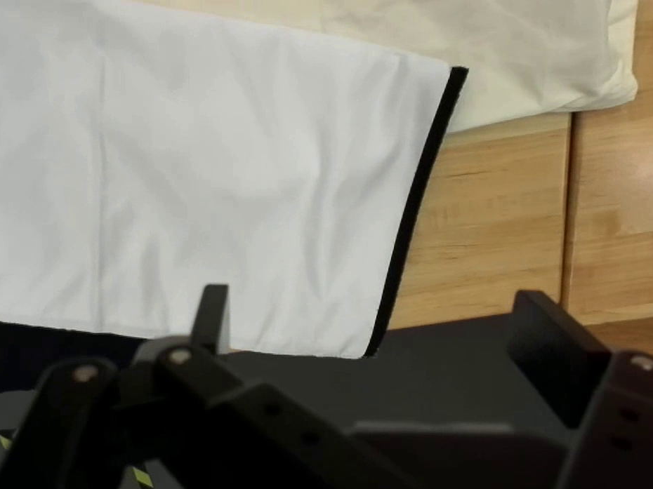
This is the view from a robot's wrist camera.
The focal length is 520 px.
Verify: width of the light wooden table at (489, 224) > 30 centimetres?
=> no
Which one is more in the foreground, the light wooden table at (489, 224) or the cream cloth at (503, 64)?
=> cream cloth
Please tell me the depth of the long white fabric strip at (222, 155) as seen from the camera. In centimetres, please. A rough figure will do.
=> 43
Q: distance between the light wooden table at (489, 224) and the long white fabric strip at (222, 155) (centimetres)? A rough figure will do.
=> 24
